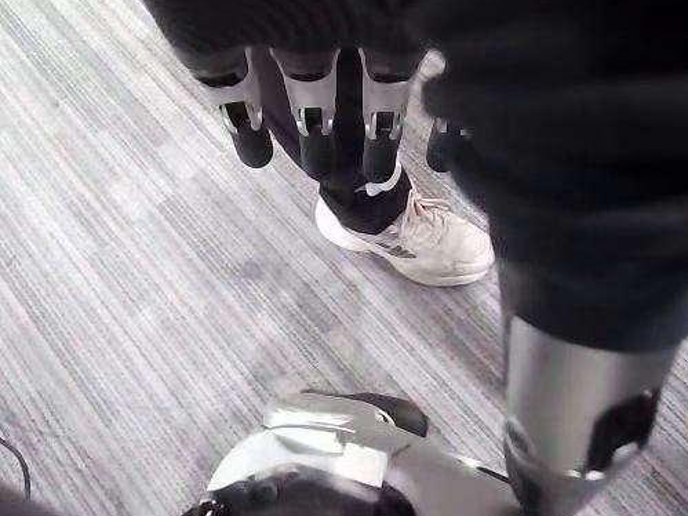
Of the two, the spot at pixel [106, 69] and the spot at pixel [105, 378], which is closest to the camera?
the spot at pixel [105, 378]
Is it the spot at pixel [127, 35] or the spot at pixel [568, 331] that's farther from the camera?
the spot at pixel [127, 35]
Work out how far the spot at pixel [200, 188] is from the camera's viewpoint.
66.7 cm
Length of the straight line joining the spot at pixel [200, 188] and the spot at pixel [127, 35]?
32.7 cm
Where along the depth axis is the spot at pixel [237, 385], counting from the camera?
58.2 cm
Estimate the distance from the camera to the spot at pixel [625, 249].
6.2 cm
